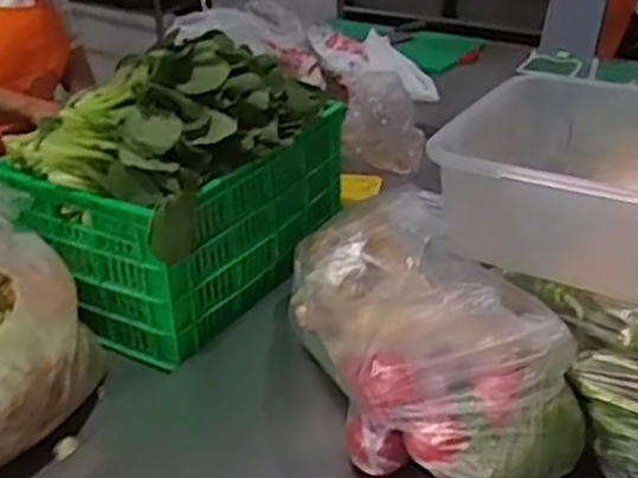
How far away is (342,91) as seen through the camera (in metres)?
2.025

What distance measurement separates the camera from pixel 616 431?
0.792 m

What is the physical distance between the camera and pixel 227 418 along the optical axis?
3.335 ft

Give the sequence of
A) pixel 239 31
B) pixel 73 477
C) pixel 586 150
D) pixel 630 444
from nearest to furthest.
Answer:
1. pixel 630 444
2. pixel 73 477
3. pixel 586 150
4. pixel 239 31

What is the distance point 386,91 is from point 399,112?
5.5 centimetres

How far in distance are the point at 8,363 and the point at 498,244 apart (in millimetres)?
568

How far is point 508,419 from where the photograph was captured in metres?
0.778

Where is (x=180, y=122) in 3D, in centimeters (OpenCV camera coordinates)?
(-18.5, -15.6, 104.4)

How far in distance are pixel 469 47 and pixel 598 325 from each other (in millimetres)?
1703

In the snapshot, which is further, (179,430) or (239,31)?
(239,31)

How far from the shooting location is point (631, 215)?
0.711 metres

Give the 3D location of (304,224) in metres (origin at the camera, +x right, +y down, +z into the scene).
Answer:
(-0.023, -0.024, 1.288)

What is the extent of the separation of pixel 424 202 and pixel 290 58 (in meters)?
1.142

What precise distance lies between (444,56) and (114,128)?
56.67 inches

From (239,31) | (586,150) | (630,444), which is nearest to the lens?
(630,444)

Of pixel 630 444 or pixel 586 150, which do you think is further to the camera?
pixel 586 150

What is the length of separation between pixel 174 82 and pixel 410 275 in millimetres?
435

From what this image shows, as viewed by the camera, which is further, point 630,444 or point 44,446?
point 44,446

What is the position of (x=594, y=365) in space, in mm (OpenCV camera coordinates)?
(283, 129, 798)

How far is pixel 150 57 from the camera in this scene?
1087 millimetres

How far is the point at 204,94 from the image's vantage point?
42.64 inches

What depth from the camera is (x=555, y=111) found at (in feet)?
3.302

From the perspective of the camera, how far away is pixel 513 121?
1.049 m
